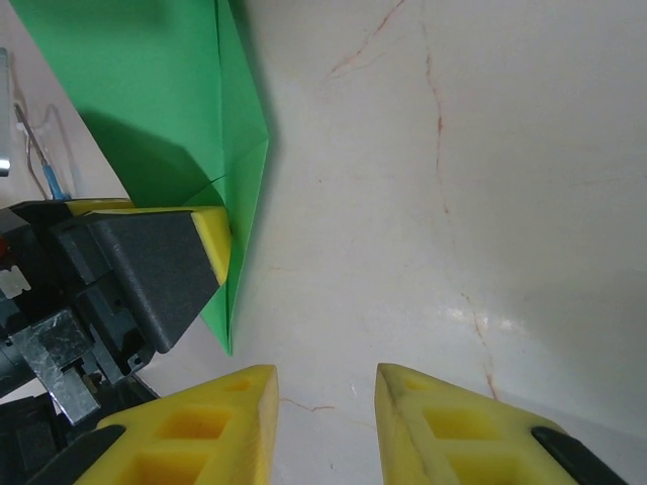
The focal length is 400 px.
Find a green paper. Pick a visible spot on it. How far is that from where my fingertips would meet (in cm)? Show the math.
Where the fingertips would meet: at (327, 384), depth ≈ 9.4 cm
Green paper: at (154, 71), depth ≈ 15.9 cm
Forward = object depth - fingertip depth = 15.9 - 9.4 = 6.5 cm
Right of the fingertips ≈ -6.9 cm
Down from the fingertips ≈ -10.3 cm
Total distance = √(forward² + right² + down²) = √(6.5² + (-6.9)² + (-10.3)²) = 14.0 cm
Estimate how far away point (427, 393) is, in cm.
7.5
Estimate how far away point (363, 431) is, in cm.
15.8
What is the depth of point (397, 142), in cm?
11.7
